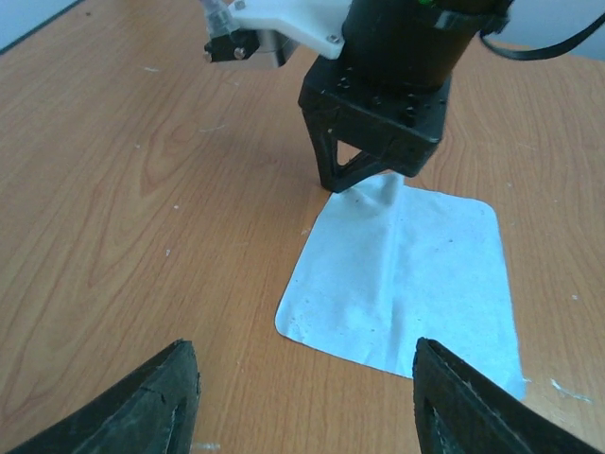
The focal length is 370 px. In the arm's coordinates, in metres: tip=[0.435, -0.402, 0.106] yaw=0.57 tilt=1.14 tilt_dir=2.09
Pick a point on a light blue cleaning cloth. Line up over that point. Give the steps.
Light blue cleaning cloth: at (400, 265)
Going straight down, the gripper lands at: (285, 437)
Error right in the image ~ 0.069 m
Error up in the image ~ 0.096 m
Image right, in the arm's axes = (cos(yaw), sin(yaw)) = (cos(0.57), sin(0.57)) = (0.842, 0.540)
Image up, in the arm's axes = (-sin(yaw), cos(yaw)) = (-0.540, 0.842)
Move = error right * image right + error up * image up = 0.069 * (0.842, 0.540) + 0.096 * (-0.540, 0.842) = (0.006, 0.118) m
Target = tip + move = (0.435, -0.402) + (0.006, 0.118) = (0.441, -0.284) m
Length of the move = sqrt(0.006**2 + 0.118**2) = 0.118 m
Lined up before the move (within 0.02 m)? 0.118 >= 0.02, so no
